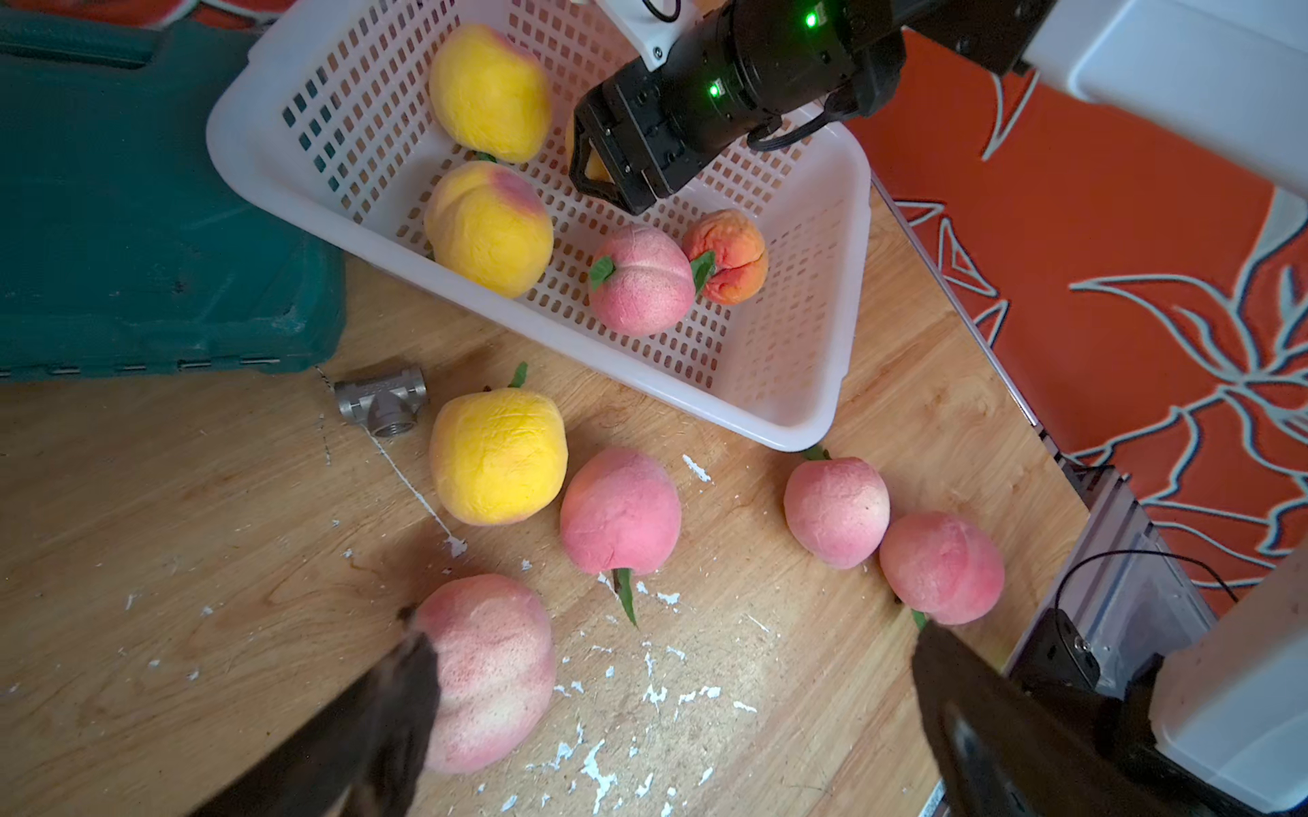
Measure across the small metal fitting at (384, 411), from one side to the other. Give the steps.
Real span ≈ 3.4 cm
Opposite edges: (377, 378), (389, 436)
Span in the image = sqrt((389 - 377)^2 + (436 - 378)^2) = 59 px
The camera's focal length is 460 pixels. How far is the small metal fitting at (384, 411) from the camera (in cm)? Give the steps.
Distance = focal length * real span / span in the image = 460 * 3.4 / 59 = 26.5 cm
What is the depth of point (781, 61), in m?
0.218
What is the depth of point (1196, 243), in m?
0.427
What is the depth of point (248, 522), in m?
0.246
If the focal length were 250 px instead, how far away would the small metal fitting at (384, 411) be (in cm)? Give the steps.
Distance = focal length * real span / span in the image = 250 * 3.4 / 59 = 14.4 cm
